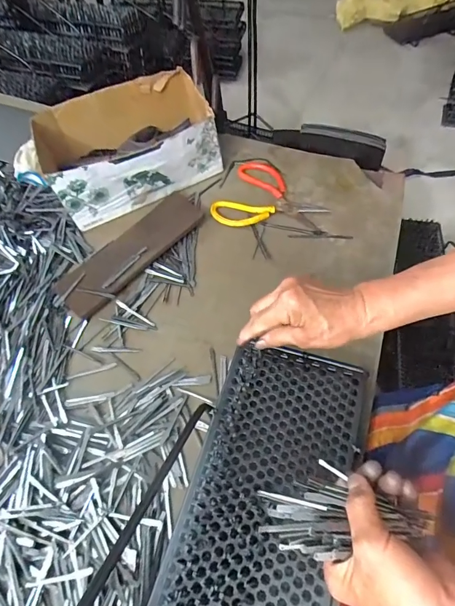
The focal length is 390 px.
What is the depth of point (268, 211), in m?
0.66
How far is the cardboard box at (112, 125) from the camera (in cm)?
69.4
